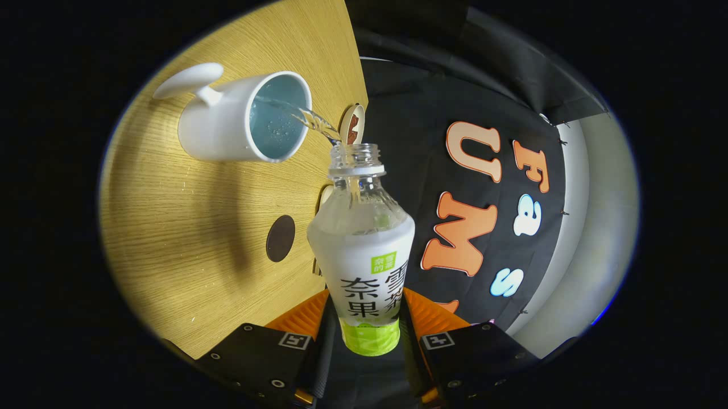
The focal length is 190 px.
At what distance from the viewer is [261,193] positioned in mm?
279

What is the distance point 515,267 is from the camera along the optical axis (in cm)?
71.1

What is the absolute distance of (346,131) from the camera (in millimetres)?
500

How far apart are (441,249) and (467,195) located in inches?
11.01

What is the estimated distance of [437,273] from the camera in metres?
0.71

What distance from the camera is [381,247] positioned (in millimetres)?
83

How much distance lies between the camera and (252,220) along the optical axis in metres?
0.27

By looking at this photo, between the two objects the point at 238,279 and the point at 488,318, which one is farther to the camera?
the point at 488,318

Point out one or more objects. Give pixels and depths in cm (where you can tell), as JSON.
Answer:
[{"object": "clear uncapped bottle", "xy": [362, 243]}, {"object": "dark round coaster", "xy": [280, 238], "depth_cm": 37.1}, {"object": "white mug", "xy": [227, 121]}, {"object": "wooden table", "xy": [188, 238]}]

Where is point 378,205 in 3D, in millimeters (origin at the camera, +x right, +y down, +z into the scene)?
(5, -4, 92)

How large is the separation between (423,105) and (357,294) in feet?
3.10

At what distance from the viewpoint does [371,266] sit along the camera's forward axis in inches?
3.43

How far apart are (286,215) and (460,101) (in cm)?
101.1

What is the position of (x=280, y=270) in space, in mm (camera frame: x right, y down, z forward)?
(-214, 163, 395)

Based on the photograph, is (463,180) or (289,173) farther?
(463,180)

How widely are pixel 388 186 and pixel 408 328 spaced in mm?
668

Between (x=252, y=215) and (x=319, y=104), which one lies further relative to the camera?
(x=319, y=104)

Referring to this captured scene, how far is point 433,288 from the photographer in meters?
0.71
